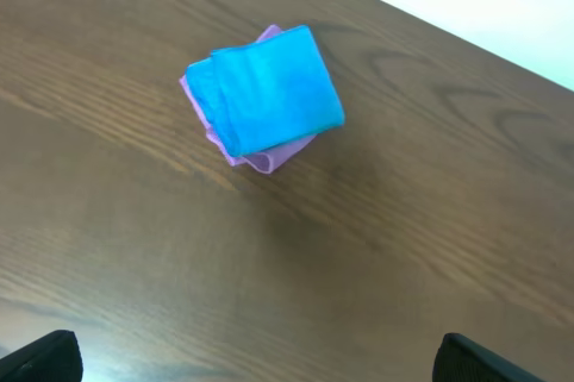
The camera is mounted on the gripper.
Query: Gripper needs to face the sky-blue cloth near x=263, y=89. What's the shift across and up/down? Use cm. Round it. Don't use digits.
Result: Right one centimetre / up one centimetre
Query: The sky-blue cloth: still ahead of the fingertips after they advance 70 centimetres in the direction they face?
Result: No
